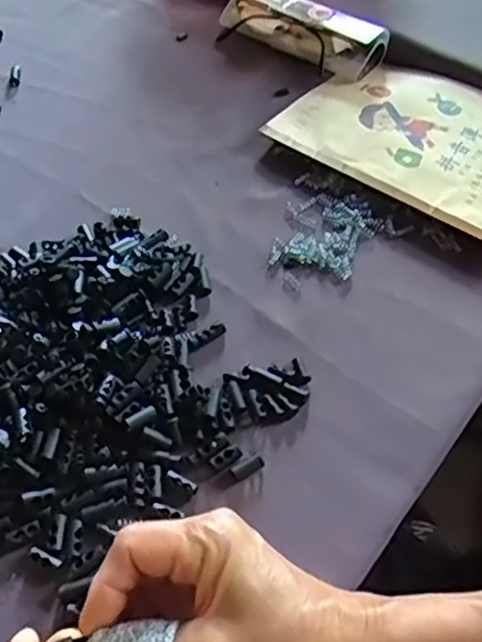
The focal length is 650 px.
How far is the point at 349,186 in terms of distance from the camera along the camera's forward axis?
46.8 cm

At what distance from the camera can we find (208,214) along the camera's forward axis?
1.539 feet

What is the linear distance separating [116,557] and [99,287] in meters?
0.178

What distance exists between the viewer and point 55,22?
2.044 ft

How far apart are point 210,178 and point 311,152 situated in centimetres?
7.8

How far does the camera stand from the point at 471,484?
71.7 centimetres

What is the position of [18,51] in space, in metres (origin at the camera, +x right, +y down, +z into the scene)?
(-0.211, -0.256, 0.592)

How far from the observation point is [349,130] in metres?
0.494

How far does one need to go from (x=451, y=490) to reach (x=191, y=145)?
471 mm

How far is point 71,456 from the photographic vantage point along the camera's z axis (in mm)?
356

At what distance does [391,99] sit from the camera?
1.673 feet

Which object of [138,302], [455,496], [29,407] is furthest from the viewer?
[455,496]

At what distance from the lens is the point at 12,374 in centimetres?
37.1

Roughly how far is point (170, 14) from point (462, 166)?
333mm

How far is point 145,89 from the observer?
1.813 ft

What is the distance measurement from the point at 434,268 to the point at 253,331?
13.2 centimetres

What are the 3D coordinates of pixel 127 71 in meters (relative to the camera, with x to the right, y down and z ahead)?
(-0.103, -0.227, 0.570)

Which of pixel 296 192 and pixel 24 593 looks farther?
pixel 296 192

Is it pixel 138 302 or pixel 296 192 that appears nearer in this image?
pixel 138 302

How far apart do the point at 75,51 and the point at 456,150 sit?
362 mm

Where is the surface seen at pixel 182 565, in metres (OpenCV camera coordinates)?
(-0.025, 0.102, 0.274)

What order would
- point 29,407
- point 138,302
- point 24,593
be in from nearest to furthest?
point 24,593 → point 29,407 → point 138,302

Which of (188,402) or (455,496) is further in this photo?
(455,496)
